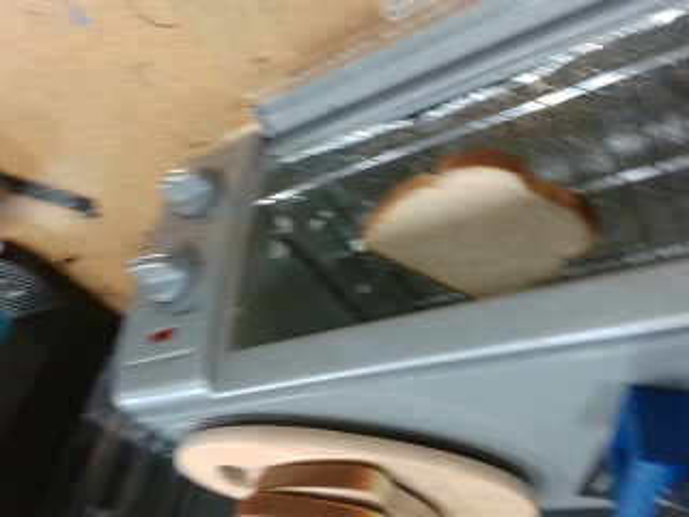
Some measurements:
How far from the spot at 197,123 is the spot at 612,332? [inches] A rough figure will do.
roughly 16 inches
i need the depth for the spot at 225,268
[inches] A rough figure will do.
roughly 15 inches
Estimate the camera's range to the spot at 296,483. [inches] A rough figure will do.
roughly 14 inches
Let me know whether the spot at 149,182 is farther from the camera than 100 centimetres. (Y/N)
N
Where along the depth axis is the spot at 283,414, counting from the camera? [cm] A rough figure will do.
roughly 35 centimetres
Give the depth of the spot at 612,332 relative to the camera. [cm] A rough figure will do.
roughly 25 centimetres
